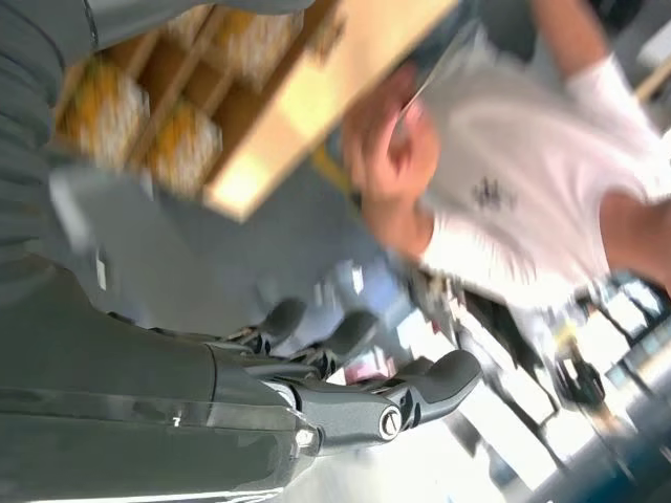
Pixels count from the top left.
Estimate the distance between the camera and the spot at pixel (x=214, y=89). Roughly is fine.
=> 286 millimetres
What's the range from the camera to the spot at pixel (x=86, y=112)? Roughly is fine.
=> 271 millimetres
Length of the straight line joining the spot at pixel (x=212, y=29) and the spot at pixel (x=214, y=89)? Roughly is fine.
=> 34 millimetres
